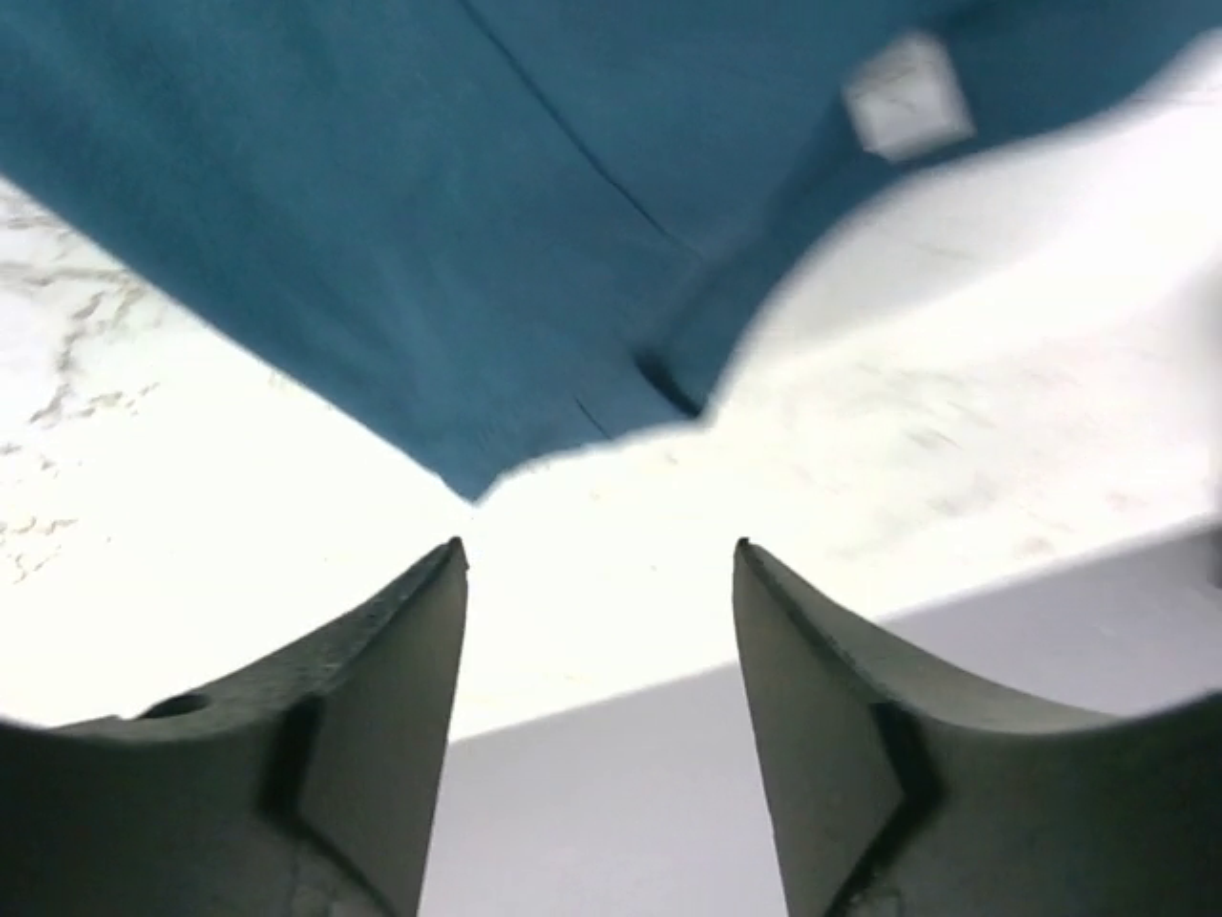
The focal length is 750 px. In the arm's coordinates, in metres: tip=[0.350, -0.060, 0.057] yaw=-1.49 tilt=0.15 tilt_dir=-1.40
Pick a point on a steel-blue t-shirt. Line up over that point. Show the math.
Steel-blue t-shirt: pixel (382, 191)
Where the gripper would land: (566, 386)
Error right in the picture ≈ -0.033 m
Error up in the picture ≈ 0.055 m
Picture right, in the arm's axes = (cos(yaw), sin(yaw)) = (cos(-1.49), sin(-1.49)) = (0.081, -0.997)
Picture up, in the arm's axes = (-sin(yaw), cos(yaw)) = (0.997, 0.081)
Move = error right × picture right + error up × picture up = -0.033 × (0.081, -0.997) + 0.055 × (0.997, 0.081) = (0.052, 0.037) m
Target = tip + move = (0.350, -0.060) + (0.052, 0.037) = (0.402, -0.023) m
Length of the move = √(0.052² + 0.037²) = 0.064 m
Lined up already (within 0.02 m)? 0.064 ≥ 0.02, so no
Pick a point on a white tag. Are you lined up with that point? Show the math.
White tag: pixel (905, 94)
Where the gripper would land: (566, 386)
Error right in the picture ≈ 0.067 m
Error up in the picture ≈ 0.066 m
Picture right, in the arm's axes = (cos(yaw), sin(yaw)) = (cos(-1.49), sin(-1.49)) = (0.081, -0.997)
Picture up, in the arm's axes = (-sin(yaw), cos(yaw)) = (0.997, 0.081)
Move = error right × picture right + error up × picture up = 0.067 × (0.081, -0.997) + 0.066 × (0.997, 0.081) = (0.071, -0.061) m
Target = tip + move = (0.350, -0.060) + (0.071, -0.061) = (0.421, -0.121) m
Length of the move = √(0.071² + (-0.061)²) = 0.094 m
Lined up (within 0.02 m)? 0.094 ≥ 0.02, so no
